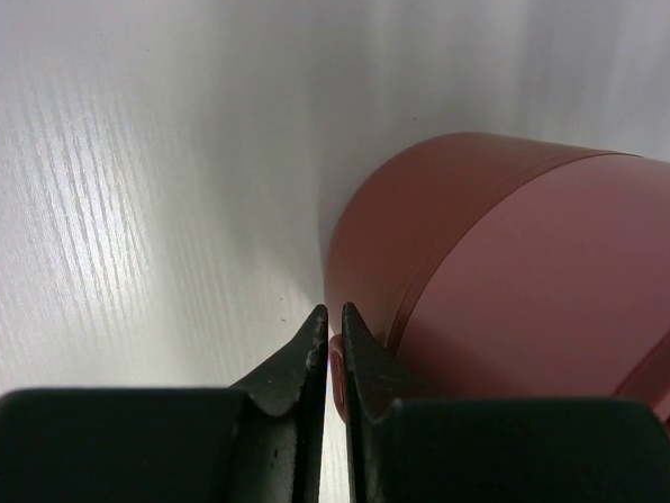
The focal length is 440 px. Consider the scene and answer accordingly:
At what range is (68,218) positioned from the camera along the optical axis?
0.18 m

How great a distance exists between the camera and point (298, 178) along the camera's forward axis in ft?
0.69

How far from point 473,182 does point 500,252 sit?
4.2 centimetres

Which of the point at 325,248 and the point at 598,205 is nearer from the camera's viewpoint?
the point at 598,205

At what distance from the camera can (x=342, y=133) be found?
0.689ft

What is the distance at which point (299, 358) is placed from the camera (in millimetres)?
99

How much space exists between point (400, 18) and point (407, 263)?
0.12 metres

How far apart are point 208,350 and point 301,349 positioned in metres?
0.14

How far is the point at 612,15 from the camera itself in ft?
0.78

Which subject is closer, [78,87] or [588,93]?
[78,87]

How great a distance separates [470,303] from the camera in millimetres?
116

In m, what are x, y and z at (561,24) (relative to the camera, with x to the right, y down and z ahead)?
(0.118, -0.119, 0.229)

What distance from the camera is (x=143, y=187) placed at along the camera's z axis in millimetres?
189

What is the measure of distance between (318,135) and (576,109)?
15.5 centimetres

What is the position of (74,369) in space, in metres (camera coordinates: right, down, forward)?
(-0.124, 0.056, 0.206)

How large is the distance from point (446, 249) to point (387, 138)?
100 millimetres

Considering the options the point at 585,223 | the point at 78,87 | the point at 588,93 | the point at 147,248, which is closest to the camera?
the point at 585,223

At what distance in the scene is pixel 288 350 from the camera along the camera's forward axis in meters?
0.10

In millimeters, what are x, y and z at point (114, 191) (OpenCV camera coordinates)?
(-93, -25, 186)

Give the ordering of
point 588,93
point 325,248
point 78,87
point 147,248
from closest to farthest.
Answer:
point 78,87, point 147,248, point 325,248, point 588,93

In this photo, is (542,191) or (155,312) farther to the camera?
(155,312)

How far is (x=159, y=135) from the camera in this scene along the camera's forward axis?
0.604ft

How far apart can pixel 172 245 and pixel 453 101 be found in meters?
0.15
